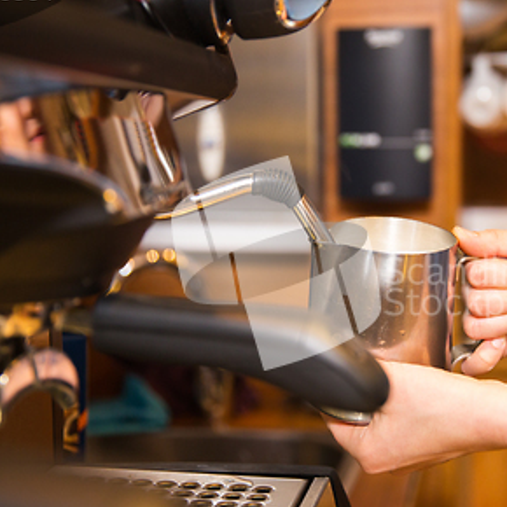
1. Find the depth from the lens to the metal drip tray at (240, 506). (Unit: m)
0.539 m
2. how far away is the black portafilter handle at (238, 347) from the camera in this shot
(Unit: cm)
44.2 cm
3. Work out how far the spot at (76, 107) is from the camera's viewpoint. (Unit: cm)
41.0 cm
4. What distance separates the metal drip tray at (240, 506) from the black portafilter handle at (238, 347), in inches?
5.5 in
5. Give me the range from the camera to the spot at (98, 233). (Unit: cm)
42.1 cm
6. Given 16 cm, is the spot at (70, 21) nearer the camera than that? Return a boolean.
false
